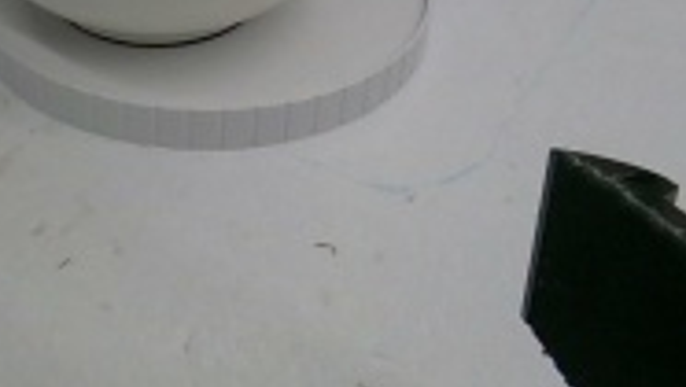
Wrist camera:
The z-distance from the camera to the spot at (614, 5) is 34.2 cm.
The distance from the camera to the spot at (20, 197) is 22.1 cm.
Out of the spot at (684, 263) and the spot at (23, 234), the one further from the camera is the spot at (23, 234).
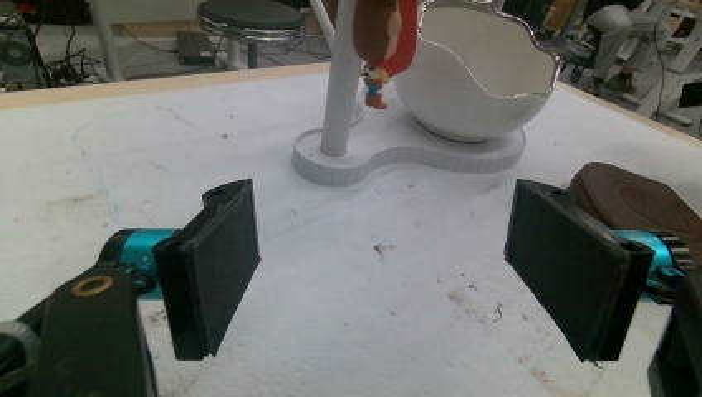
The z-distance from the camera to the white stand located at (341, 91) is 23.7 cm.
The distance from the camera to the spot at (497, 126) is 28.4 cm.
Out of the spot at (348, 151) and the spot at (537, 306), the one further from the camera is the spot at (348, 151).
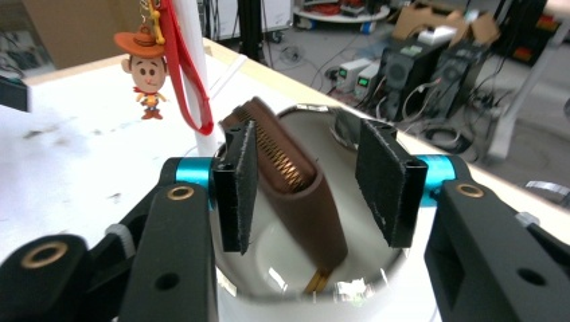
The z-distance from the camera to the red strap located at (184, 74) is 20.1 cm.
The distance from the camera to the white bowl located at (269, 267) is 21.1 cm.
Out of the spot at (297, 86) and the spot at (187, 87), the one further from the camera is the spot at (297, 86).
